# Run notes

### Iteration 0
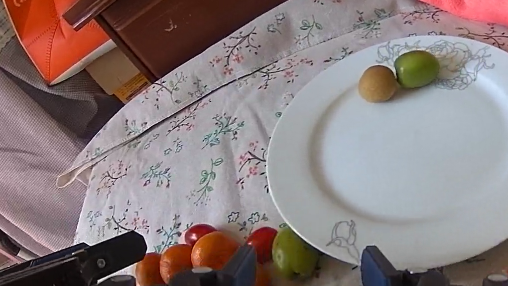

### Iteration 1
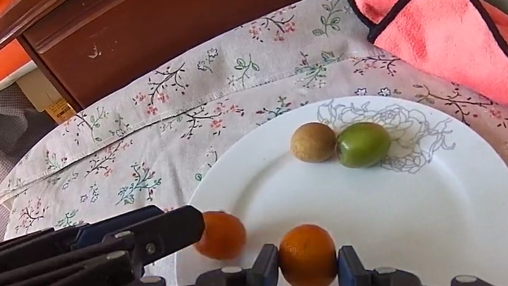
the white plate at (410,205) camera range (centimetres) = 21.2
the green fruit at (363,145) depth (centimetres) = 22.3
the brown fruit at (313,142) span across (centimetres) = 3.0
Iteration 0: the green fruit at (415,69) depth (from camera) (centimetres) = 25.8
